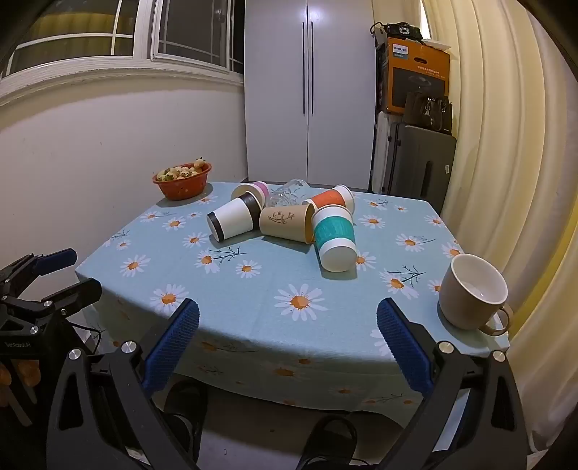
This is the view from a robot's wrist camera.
Operator: If the arm is centered on the brown paper cup near (289, 222) and needs to be centered on the beige mug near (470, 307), does it move right or left in the camera view?
Robot: right
Operator: If a ripple spread out evenly in all directions from the camera, which object would it pass first, the beige mug or the brown paper cup near (289, 222)?
Robot: the beige mug
Operator: If a hook dragged the red bowl near (177, 189) horizontally until it lined up with the picture's centre, would it move left or right?
Robot: right
Operator: Suppose a detector swapped the horizontal pixel positions of the beige mug and the brown paper cup near (289, 222), with x growing rightward. Would the x-value it gives the brown paper cup near (289, 222) be too large or too small?
Robot: too large
